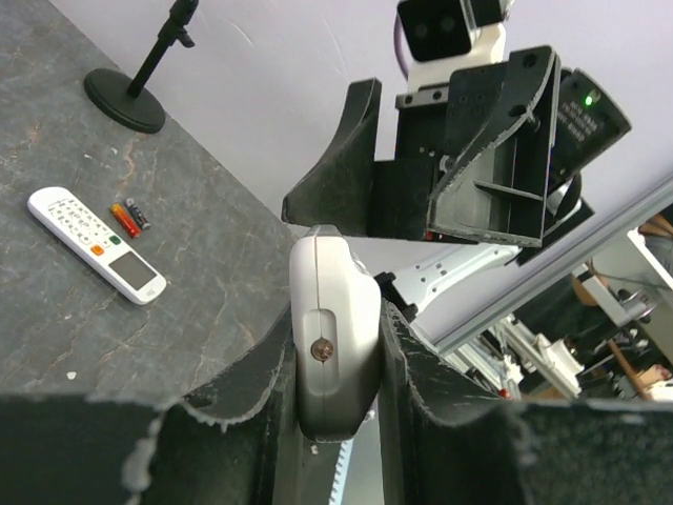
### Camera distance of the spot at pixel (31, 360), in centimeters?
Its depth is about 35.0 cm.

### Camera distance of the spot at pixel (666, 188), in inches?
Looks like 28.0 in.

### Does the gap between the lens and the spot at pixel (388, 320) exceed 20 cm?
Nope

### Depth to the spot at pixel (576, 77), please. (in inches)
11.3 in, roughly.

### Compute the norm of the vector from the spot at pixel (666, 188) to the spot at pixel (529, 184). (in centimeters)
~65.7 cm

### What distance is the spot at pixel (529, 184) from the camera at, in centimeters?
Estimated at 22.5 cm.

